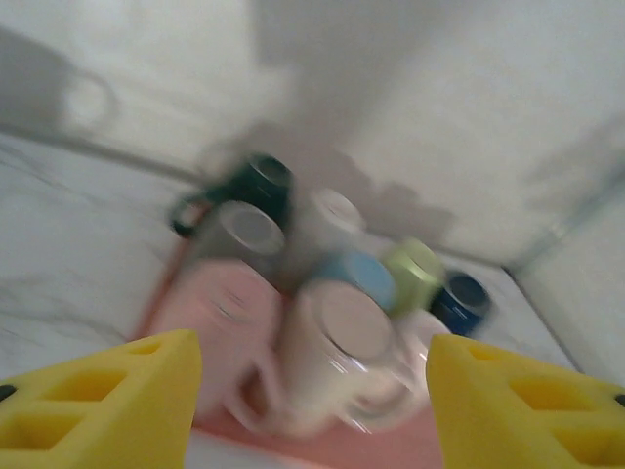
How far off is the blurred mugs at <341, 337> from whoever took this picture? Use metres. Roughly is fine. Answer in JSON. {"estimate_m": 0.27}
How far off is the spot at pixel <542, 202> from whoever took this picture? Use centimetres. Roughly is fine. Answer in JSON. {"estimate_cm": 75}
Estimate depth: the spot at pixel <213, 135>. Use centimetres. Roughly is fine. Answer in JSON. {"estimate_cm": 49}
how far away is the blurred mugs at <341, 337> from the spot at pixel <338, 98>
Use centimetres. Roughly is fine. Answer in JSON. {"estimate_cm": 33}
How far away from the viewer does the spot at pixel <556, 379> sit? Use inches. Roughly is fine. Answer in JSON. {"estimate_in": 3}
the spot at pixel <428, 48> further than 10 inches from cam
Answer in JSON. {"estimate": true}
